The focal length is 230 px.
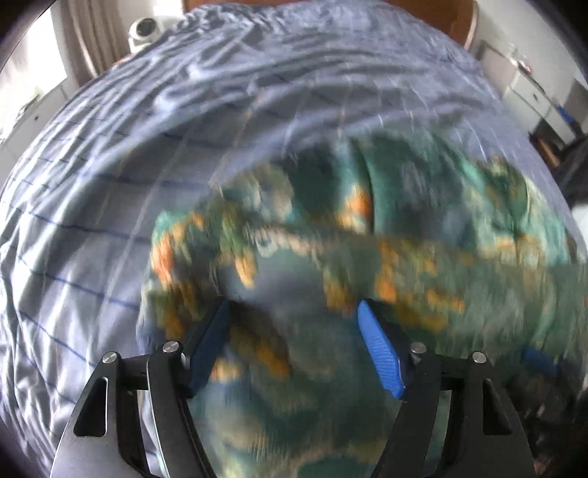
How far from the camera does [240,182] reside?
13.8 centimetres

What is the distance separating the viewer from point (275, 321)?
3.91 inches

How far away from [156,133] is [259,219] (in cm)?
13.5

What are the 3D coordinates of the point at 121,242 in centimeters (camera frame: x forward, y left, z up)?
(12.5, 11.9, 0.0)

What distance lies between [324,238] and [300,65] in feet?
1.072

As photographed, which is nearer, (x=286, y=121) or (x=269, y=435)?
(x=269, y=435)

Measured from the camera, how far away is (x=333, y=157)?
145 mm

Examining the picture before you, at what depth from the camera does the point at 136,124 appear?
19.9 centimetres

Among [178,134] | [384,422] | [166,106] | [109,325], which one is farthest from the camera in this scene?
[166,106]

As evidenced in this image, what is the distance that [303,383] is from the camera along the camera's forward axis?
8.6cm

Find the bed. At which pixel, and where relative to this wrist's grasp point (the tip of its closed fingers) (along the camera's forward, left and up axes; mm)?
[110,183], offset (-1, 141, 81)

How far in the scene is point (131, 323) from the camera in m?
0.105

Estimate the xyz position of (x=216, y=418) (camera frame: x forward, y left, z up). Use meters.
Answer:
(0.077, 0.035, -0.081)

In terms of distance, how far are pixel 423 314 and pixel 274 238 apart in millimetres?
88

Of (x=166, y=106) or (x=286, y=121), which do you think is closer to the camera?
(x=286, y=121)

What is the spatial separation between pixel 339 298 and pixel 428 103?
1.210 ft

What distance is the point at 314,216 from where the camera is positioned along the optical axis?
0.126 meters

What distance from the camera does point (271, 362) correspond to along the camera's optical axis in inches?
3.56
